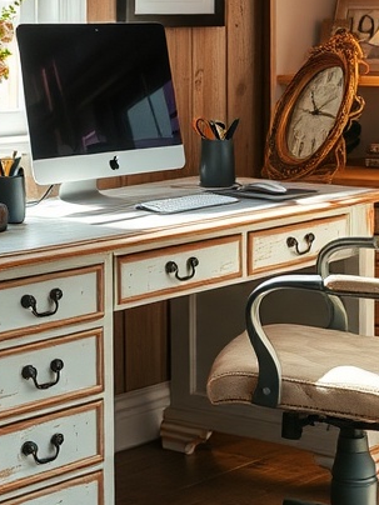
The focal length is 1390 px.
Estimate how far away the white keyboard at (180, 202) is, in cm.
320.3
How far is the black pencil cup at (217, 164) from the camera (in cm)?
350.8
